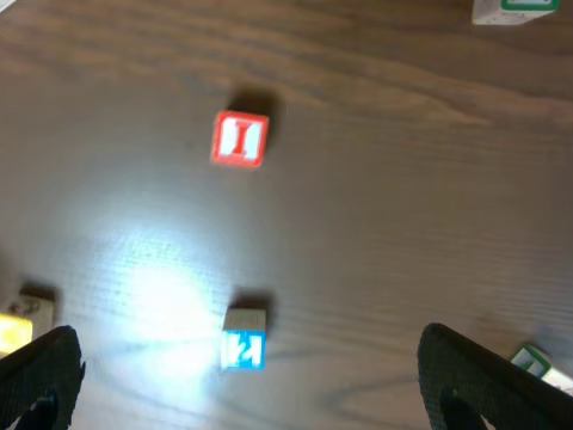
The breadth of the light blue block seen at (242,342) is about 1.2 inches.
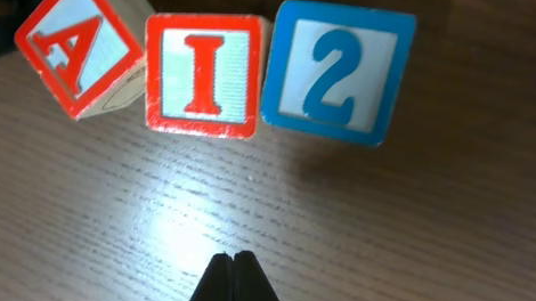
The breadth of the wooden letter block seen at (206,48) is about 1.1 inches.
